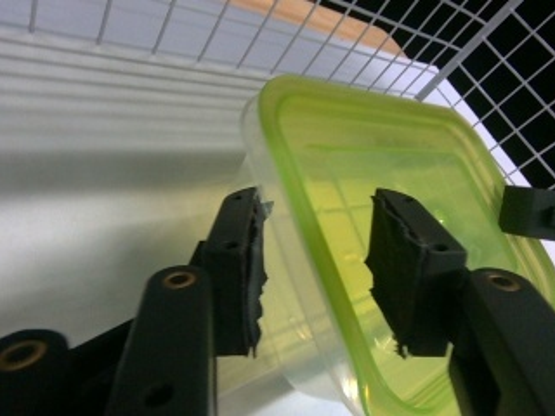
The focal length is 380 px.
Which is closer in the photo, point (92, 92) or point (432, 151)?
point (92, 92)

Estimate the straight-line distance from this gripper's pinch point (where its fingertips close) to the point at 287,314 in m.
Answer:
0.044

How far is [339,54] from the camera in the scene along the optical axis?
1.109 feet

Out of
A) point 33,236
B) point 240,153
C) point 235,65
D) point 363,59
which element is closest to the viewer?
point 33,236

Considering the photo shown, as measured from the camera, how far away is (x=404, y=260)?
81 mm

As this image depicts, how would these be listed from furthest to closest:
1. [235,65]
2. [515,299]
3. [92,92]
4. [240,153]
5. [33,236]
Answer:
[235,65] > [240,153] > [92,92] > [33,236] > [515,299]

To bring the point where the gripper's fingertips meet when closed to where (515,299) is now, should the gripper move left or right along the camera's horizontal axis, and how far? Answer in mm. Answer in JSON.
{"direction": "right", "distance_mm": 29}

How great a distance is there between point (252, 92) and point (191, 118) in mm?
51

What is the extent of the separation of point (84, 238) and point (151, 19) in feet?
0.502

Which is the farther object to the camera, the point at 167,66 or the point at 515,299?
the point at 167,66

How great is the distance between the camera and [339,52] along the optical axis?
0.342 metres

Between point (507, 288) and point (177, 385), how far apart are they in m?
0.057

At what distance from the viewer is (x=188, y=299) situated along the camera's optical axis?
6.4 cm

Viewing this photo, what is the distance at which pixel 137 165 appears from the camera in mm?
145

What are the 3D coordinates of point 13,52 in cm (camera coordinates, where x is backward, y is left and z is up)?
(-14.4, 10.1, 5.9)

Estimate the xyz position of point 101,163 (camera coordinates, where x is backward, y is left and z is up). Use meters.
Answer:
(-0.138, 0.064, 0.016)

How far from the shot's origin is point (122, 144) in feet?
0.482

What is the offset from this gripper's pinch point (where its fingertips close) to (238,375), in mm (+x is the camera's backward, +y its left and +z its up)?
(-10, 24, -48)

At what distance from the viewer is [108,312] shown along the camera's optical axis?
112 millimetres

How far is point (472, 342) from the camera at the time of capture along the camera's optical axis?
0.222 feet

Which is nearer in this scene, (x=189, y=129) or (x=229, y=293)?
(x=229, y=293)

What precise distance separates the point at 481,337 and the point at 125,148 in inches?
5.27

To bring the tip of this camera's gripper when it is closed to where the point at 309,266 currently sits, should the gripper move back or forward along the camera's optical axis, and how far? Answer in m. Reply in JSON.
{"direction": "back", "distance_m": 0.024}

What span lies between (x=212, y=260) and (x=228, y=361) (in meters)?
0.063

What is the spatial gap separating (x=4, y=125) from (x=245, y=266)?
4.17 inches

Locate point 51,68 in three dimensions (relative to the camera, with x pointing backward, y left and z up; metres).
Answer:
(-0.149, 0.090, 0.055)

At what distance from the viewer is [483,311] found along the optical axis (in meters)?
0.062
